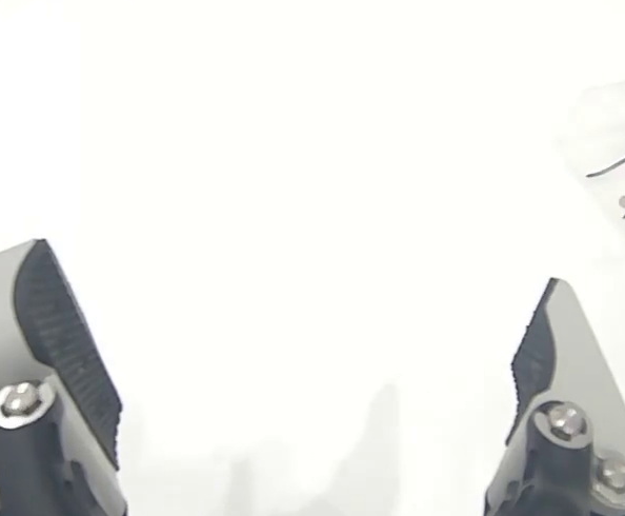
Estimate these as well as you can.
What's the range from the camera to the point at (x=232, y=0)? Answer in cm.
roughly 38.9 cm
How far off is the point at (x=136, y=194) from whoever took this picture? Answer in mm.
roughly 269 mm
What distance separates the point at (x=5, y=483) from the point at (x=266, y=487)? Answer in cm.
roughly 13.9 cm
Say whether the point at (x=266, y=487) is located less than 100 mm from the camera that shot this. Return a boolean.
false
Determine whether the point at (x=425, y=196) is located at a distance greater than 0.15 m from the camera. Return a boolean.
true
